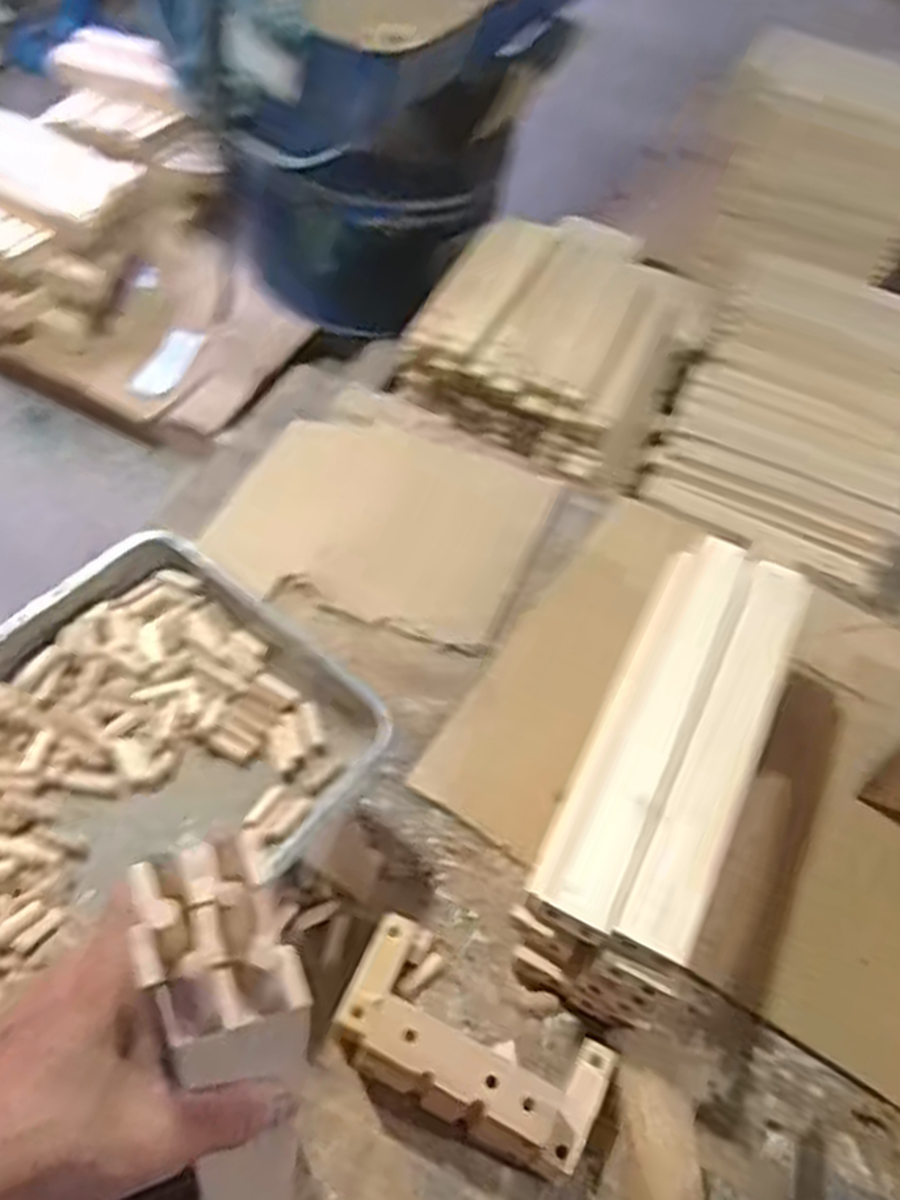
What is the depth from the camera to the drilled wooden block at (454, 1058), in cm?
76.3
